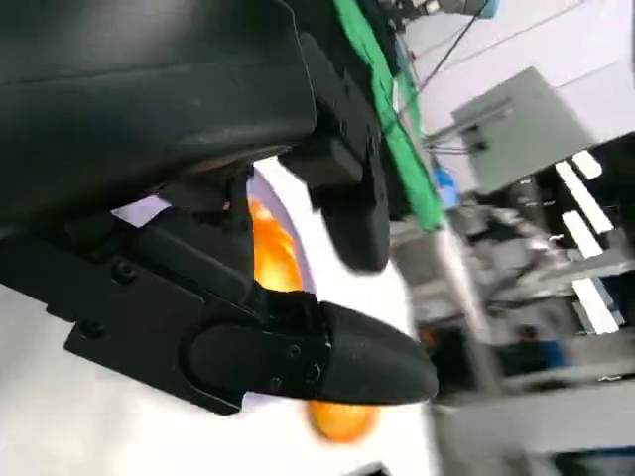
- How far is pixel column 475, row 88 from me, looking through this camera?
[1] 1.84 metres [2] 3.82 metres [3] 0.88 metres [4] 0.43 metres
- 1
- I'd like the distance from the camera to pixel column 520, row 300.
[1] 2.03 metres [2] 1.38 metres [3] 0.93 metres
- 1
- At what distance from the camera does pixel column 452, row 84 appear?
[1] 2.79 metres [2] 1.83 metres [3] 4.24 metres
- 2
- Which is the more faraway one, pixel column 544, row 90 or pixel column 443, row 81?
[1] pixel column 443, row 81 [2] pixel column 544, row 90
- 1
- depth of pixel column 473, row 111
[1] 0.91 metres [2] 1.42 metres
- 2
- Checking: how far is pixel column 544, row 90 from pixel column 473, row 111?
[1] 0.23 metres [2] 0.48 metres
- 1
- Camera-to-pixel column 495, row 71 range?
[1] 1.14 metres [2] 1.79 metres
- 2
